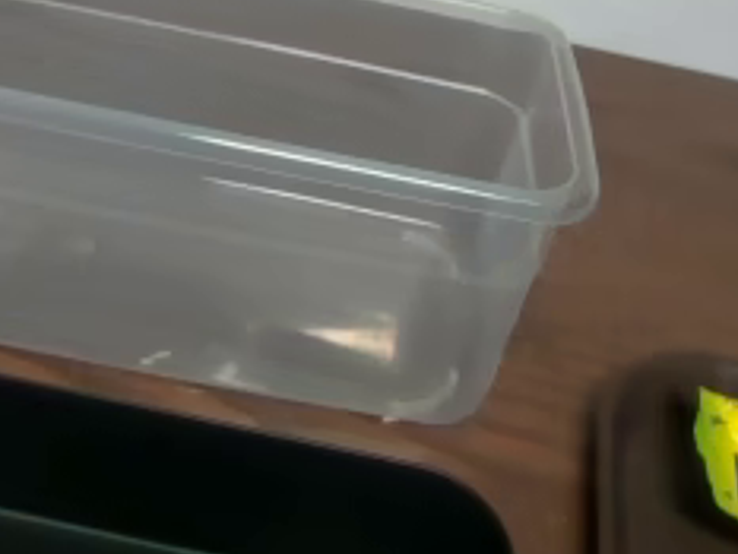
Distance (the surface at (356,299), the surface at (631,479)) (cm):
10.7
range to the surface at (419,387) (cm):
33.0
the surface at (593,447) vs the surface at (679,305) nearer camera:
surface at (593,447)
est. distance the surface at (679,305) to the surface at (673,489) (cm):
10.8
further back: the surface at (375,102) or the surface at (673,489):
surface at (375,102)
real distance the surface at (593,447) to the surface at (375,102) (cm):
14.7
depth to the surface at (356,299) (cm):
30.7
